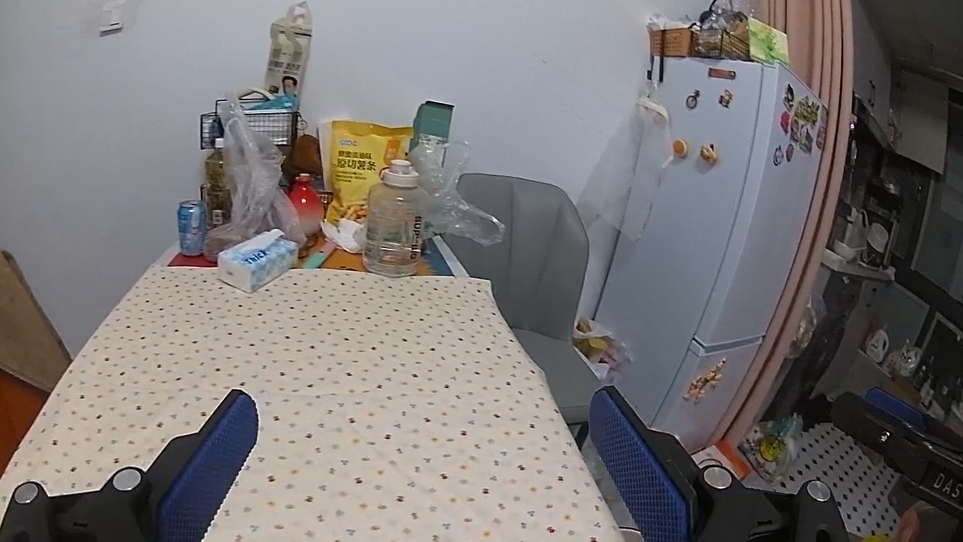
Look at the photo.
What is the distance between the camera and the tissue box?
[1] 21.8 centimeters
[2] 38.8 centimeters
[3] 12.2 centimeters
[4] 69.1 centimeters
4
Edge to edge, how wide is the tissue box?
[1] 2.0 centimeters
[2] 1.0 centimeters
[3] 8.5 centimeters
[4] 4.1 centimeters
3
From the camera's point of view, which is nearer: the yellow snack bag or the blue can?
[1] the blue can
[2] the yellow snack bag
1
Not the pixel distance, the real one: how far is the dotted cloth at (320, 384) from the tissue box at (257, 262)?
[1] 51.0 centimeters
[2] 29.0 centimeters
2
